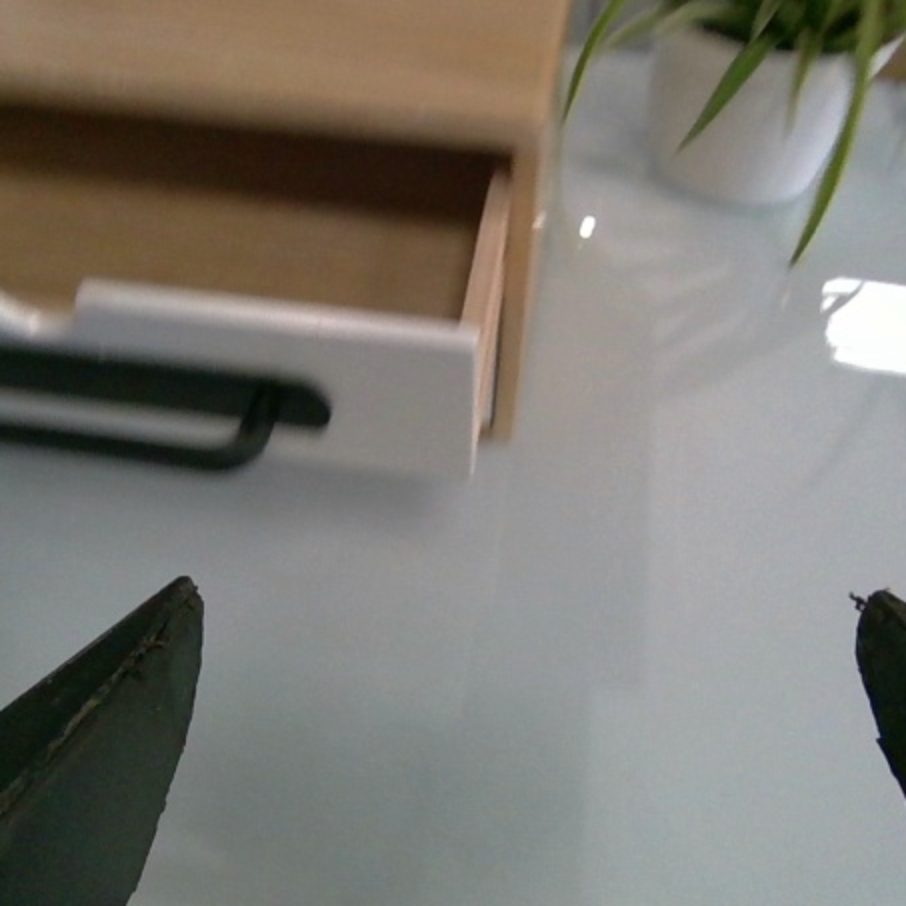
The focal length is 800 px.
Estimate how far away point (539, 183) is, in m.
0.342
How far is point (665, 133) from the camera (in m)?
0.617
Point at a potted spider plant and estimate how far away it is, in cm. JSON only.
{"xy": [777, 37], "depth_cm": 51.6}
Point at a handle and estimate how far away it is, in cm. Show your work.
Pixel: (257, 401)
Endpoints: (68, 449), (79, 357)
Apparent span = √((79 − 68)² + (449 − 357)²) = 93 px
Actual span ≈ 3.3 cm
Distance from the camera = focal length × actual span / apparent span = 800 × 3.3 / 93 = 28.4 cm
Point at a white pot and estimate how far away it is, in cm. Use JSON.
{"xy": [755, 157], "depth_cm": 58.9}
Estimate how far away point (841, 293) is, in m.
0.585
